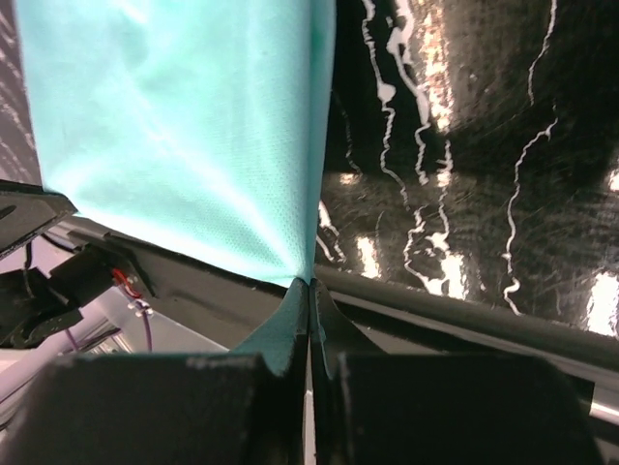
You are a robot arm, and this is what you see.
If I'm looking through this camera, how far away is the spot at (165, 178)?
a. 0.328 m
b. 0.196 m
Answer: b.
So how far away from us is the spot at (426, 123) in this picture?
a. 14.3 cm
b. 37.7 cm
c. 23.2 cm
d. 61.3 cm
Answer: a.
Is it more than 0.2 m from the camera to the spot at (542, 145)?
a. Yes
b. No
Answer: b.
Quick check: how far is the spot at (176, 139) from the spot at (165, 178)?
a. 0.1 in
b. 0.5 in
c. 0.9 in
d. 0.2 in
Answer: c.
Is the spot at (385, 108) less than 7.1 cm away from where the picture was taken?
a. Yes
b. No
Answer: b.
